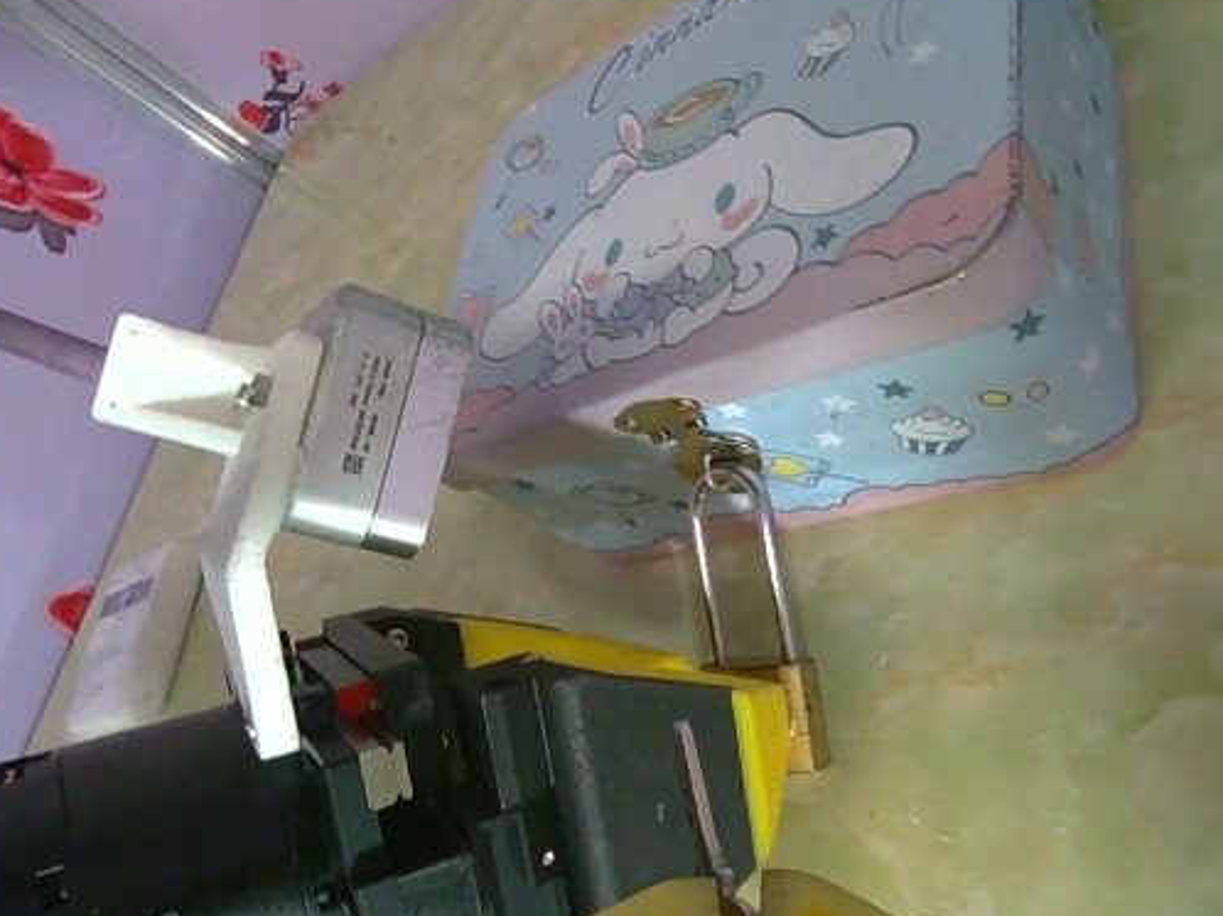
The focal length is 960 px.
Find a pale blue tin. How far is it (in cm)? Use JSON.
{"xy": [909, 286], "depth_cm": 16.6}
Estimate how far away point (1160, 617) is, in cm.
19.1
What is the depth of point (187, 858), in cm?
14.6
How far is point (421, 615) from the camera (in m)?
0.215
